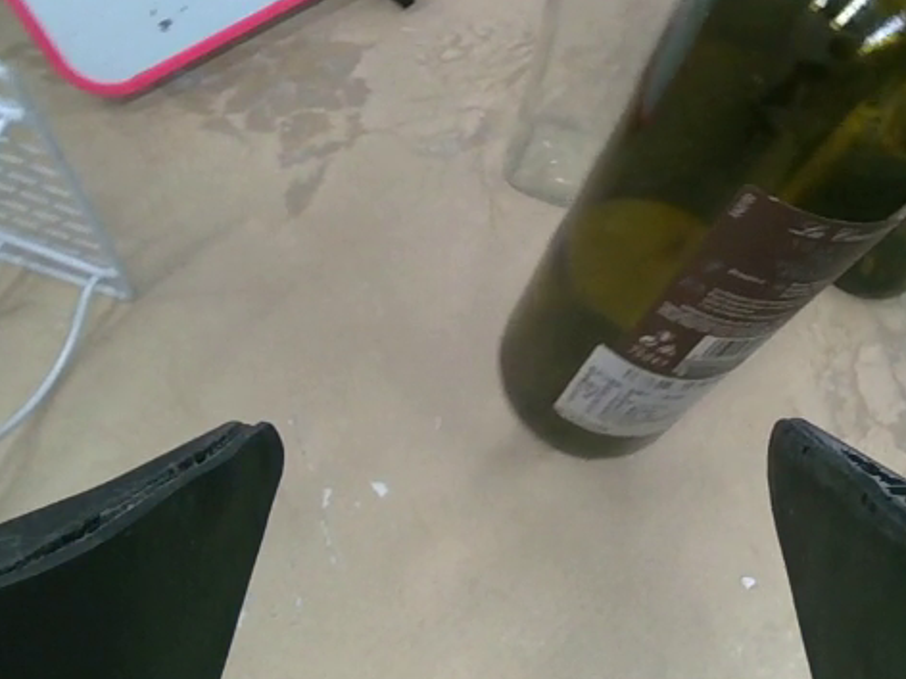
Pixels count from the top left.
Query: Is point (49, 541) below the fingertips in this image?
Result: Yes
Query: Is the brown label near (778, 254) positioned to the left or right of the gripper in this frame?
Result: Right
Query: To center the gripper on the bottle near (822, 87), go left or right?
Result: Right
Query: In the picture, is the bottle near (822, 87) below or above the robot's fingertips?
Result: Above
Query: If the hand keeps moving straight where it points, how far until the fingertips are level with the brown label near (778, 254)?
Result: 2.2 inches
